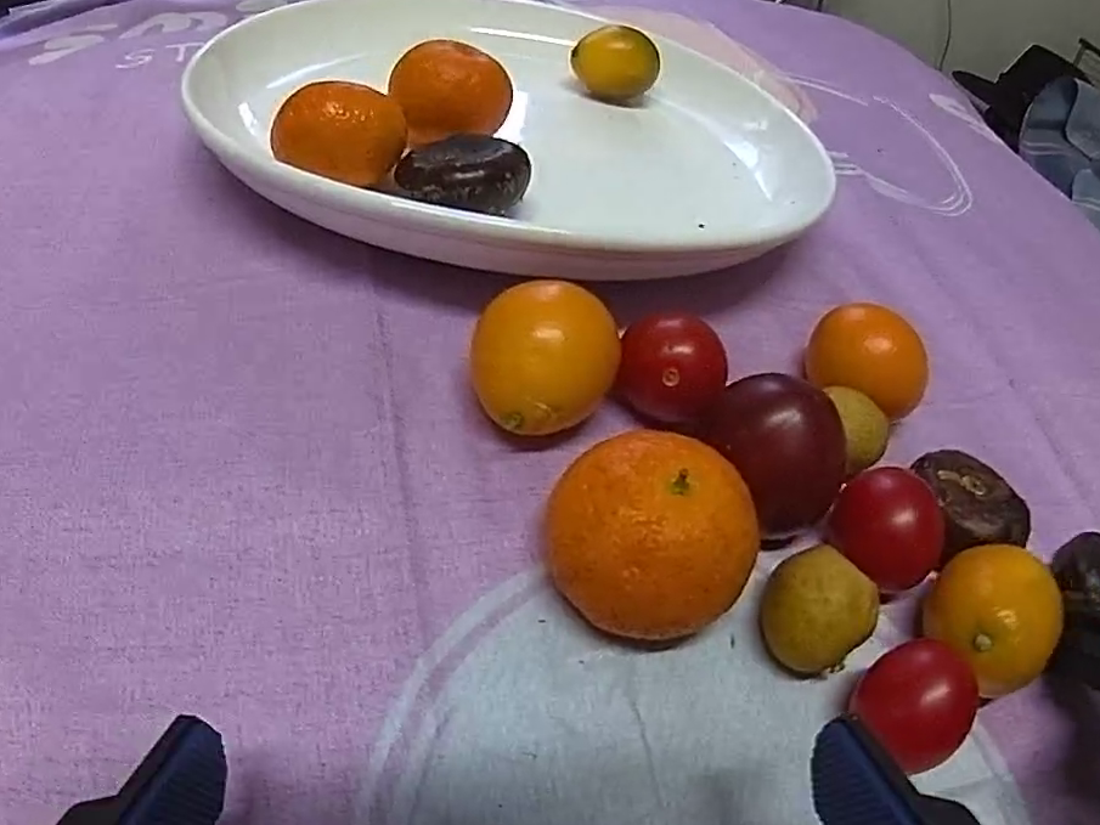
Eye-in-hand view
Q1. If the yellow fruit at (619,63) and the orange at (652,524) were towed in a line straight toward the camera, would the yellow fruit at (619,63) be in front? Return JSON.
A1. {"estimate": "no"}

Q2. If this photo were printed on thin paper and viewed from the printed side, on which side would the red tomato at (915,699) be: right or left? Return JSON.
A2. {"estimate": "right"}

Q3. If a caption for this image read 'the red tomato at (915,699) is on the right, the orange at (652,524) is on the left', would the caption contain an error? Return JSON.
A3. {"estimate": "no"}

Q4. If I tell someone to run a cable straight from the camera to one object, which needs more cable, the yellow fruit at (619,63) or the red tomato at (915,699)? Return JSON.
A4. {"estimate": "the yellow fruit"}

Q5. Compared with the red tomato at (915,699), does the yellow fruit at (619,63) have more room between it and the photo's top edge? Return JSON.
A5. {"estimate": "no"}

